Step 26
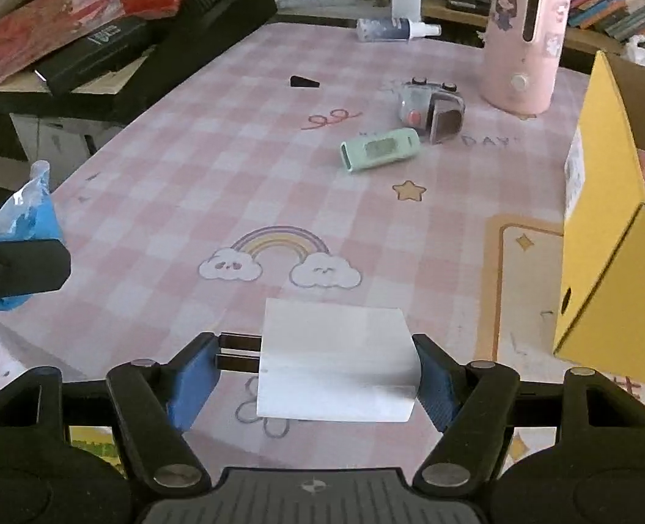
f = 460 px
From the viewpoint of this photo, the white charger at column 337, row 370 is 116 millimeters away.
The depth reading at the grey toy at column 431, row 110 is 386 millimeters.
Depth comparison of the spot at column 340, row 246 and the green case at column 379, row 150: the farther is the green case at column 379, row 150.
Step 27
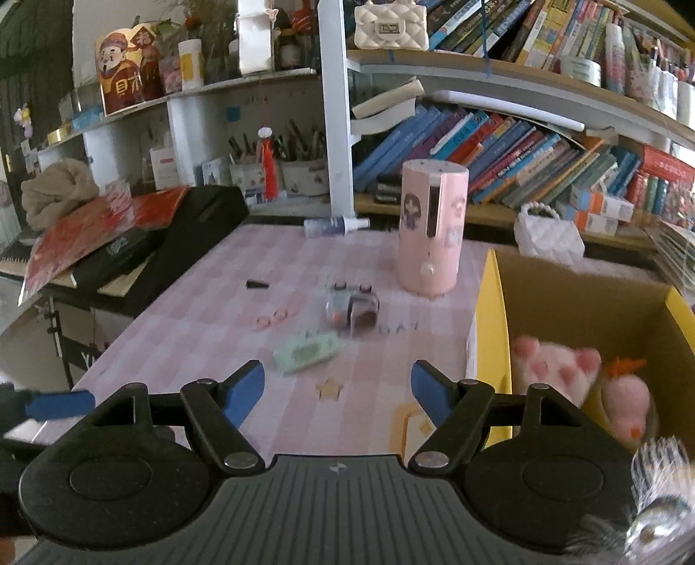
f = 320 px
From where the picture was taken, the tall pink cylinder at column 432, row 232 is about 368 millimeters away.
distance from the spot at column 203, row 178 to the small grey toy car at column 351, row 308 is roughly 626 millimeters
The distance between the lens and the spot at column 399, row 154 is 596 millimeters.
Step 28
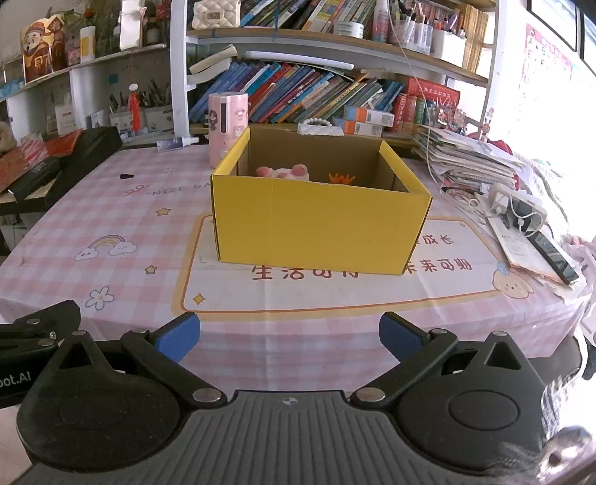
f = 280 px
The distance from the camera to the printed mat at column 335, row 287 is 329 millimeters.
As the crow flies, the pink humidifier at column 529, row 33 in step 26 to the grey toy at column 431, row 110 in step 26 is 136 millimeters.
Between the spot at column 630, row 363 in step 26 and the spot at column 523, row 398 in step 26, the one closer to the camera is the spot at column 523, row 398 in step 26.
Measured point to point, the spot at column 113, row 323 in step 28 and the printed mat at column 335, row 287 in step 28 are 263 millimeters apart.
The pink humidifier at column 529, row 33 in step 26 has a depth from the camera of 373 millimeters.
